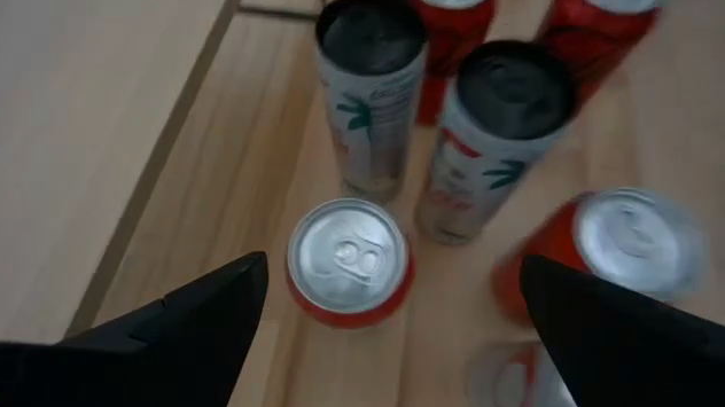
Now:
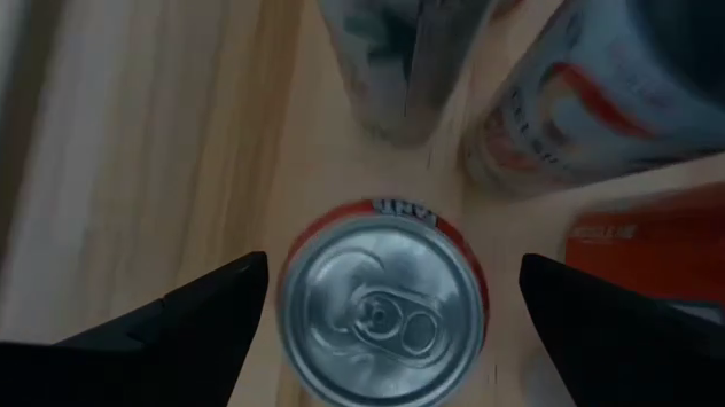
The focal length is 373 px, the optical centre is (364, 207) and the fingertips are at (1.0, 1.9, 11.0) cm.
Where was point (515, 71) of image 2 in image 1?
[436, 146]
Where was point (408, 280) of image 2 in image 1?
[363, 234]
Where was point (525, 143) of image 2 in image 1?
[443, 184]
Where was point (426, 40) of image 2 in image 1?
[378, 117]
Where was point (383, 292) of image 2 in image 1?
[353, 242]
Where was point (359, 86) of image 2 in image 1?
[344, 147]
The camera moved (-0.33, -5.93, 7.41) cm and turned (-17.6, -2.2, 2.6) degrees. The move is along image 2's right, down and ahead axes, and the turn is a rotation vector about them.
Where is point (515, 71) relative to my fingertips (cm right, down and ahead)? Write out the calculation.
In image 1: (436, 146)
Lens distortion: small
With the camera's turn undone = (436, 146) rotated by (17.6, 2.2, -2.6) degrees = (454, 13)
Disparity in x = 454 − 515 = -61 px
Pixels from centre = 454 − 364 = 90 px
Depth = (focal length × move right − pixels from centre × move ahead) / disparity = (373 × (-0.33) − 90 × 7.41) / (-61) = (-123.09 − 666.9) / (-61) = -789.99 / (-61) = 13.0 cm
Right of the camera = (x − centre x) × depth / focal length = (515 − 364) × 13.0 / 373 = 5.3 cm
Down from the camera = (y − centre y) × depth / focal length = (71 − 207) × 13.0 / 373 = -4.7 cm
From the fingertips = (right, down, depth) − fingertips = (5.3, -4.7, 13.0) − (1.0, 1.9, 11.0) = (4.3, -6.6, 2.0) cm
Between the fingers? no
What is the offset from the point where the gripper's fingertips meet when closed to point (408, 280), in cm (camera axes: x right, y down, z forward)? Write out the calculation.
In image 1: (363, 234)
Lens distortion: small
With the camera's turn undone = (363, 234) rotated by (17.6, 2.2, -2.6) degrees = (376, 117)
Disparity in y = 117 − 280 = -163 px
Pixels from centre = 117 − 207 = -90 px
Depth = (focal length × move down − pixels from centre × move ahead) / disparity = (373 × (-5.93) − (-90) × 7.41) / (-163) = (-2211.89 − (-666.9)) / (-163) = -1544.99 / (-163) = 9.5 cm
Right of the camera = (x − centre x) × depth / focal length = (408 − 364) × 9.5 / 373 = 1.1 cm
Down from the camera = (y − centre y) × depth / focal length = (280 − 207) × 9.5 / 373 = 1.9 cm
From the fingertips = (right, down, depth) − fingertips = (1.1, 1.9, 9.5) − (1.0, 1.9, 11.0) = (0.1, 0.0, -1.5) cm
Between the fingers? yes
